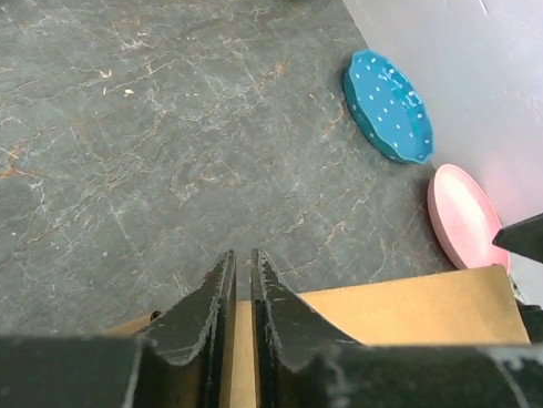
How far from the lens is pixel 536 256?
0.32 m

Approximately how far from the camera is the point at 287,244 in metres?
0.44

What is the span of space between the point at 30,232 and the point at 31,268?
2.6cm

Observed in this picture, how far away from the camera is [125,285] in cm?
31.5

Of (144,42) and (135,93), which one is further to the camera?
(144,42)

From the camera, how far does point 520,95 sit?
67.3cm

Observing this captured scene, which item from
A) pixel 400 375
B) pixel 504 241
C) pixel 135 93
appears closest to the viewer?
pixel 400 375

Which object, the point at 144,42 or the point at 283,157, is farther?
the point at 283,157

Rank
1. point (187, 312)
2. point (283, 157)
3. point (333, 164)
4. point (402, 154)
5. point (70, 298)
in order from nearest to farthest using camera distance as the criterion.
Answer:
point (187, 312) < point (70, 298) < point (283, 157) < point (333, 164) < point (402, 154)

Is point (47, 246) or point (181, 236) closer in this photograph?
point (47, 246)

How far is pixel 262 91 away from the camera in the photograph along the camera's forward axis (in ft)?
1.68

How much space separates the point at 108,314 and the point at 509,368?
0.30 meters

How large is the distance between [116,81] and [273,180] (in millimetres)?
183

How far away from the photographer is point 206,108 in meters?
0.44

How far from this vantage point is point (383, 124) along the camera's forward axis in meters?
0.66

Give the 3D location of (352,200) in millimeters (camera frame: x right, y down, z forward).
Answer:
(100, -5, 545)

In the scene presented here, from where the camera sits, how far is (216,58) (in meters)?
0.48

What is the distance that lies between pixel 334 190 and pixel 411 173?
0.669ft

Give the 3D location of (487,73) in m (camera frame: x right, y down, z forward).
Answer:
(0.334, -0.202, 0.690)

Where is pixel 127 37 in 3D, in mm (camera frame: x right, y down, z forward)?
(-138, -160, 408)

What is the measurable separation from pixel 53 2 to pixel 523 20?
625 mm

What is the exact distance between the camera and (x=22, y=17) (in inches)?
13.51

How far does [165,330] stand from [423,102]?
75.7 centimetres
